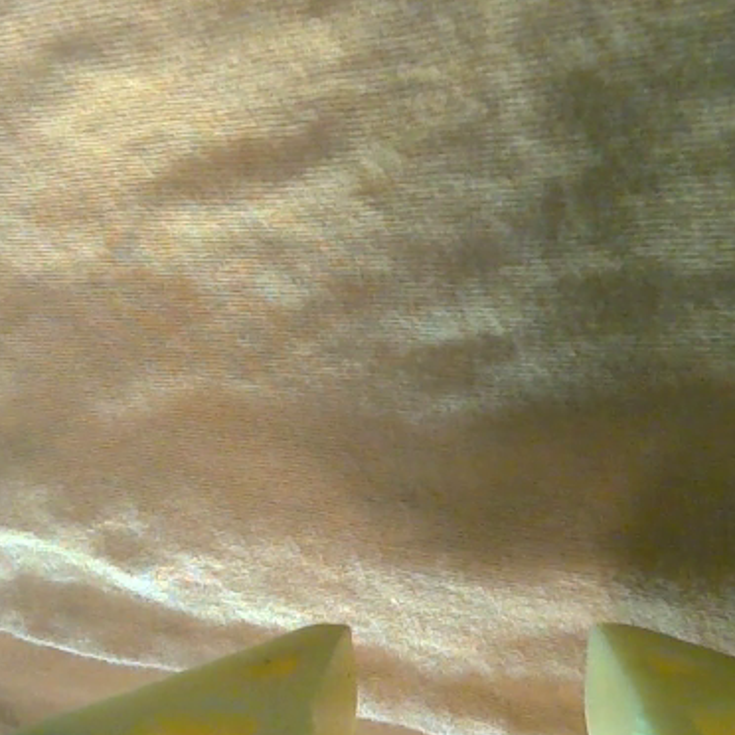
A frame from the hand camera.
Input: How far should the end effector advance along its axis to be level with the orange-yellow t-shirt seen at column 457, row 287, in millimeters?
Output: 22mm more.
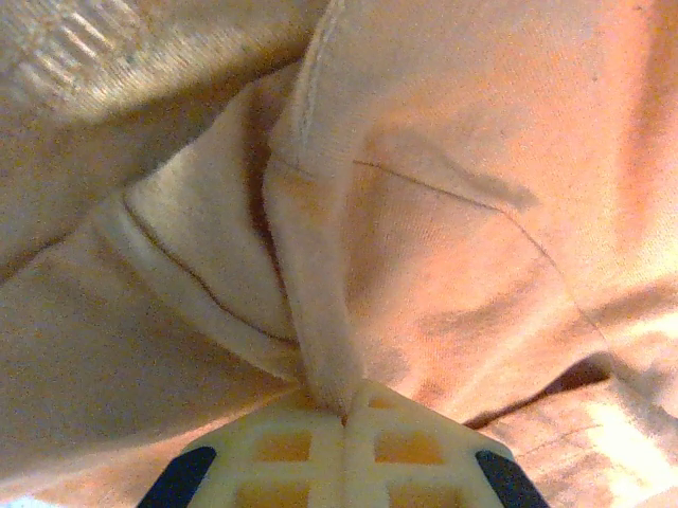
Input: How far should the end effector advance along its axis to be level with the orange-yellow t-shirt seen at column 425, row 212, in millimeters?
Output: 12mm more.
